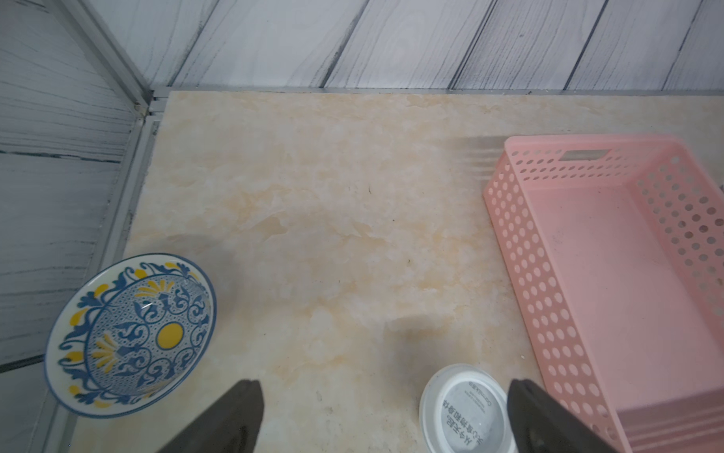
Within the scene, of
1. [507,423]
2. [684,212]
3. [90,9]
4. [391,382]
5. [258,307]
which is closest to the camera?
[507,423]

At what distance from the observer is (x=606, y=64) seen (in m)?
0.466

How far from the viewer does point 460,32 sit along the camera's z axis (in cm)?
40.9

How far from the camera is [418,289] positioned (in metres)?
0.300

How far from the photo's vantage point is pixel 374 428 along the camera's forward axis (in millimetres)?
240

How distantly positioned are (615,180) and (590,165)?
0.231 feet

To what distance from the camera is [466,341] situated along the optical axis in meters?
0.277

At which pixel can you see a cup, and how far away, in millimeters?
[467, 412], 193 millimeters

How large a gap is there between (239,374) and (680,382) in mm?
466

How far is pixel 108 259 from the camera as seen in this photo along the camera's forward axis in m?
0.315

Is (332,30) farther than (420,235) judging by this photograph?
Yes

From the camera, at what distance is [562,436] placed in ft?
0.199

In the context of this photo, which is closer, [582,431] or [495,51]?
[582,431]

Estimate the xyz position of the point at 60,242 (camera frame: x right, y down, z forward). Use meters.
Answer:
(-0.330, 0.017, 0.310)

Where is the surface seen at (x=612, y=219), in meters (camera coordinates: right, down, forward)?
(0.353, -0.010, 0.353)

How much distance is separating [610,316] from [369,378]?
0.952ft

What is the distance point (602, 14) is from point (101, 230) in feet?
2.507

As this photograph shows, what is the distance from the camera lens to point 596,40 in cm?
43.2
